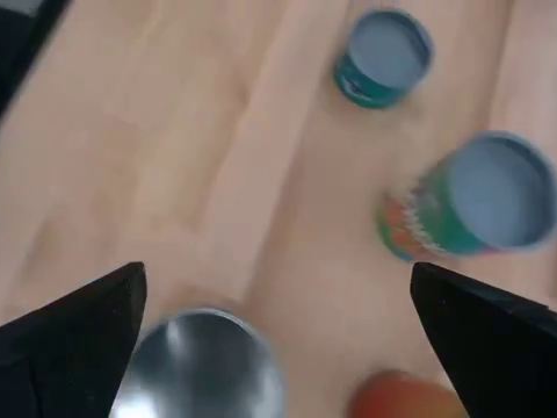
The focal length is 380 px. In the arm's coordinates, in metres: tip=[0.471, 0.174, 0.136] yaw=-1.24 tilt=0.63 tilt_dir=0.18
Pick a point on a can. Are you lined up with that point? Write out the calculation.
Can: pixel (384, 63)
Where the gripper would land if it went straight down: (242, 296)
Error right in the image ≈ 0.094 m
Error up in the image ≈ 0.158 m
Image right, in the arm's axes = (cos(yaw), sin(yaw)) = (cos(-1.24), sin(-1.24)) = (0.325, -0.946)
Image up, in the arm's axes = (-sin(yaw), cos(yaw)) = (0.946, 0.325)
Move = error right × image right + error up × image up = 0.094 × (0.325, -0.946) + 0.158 × (0.946, 0.325) = (0.180, -0.038) m
Target = tip + move = (0.471, 0.174) + (0.180, -0.038) = (0.651, 0.136) m
Distance to move = √(0.180² + (-0.038)²) = 0.184 m
Lined up (within 0.02 m)? 0.184 ≥ 0.02, so no
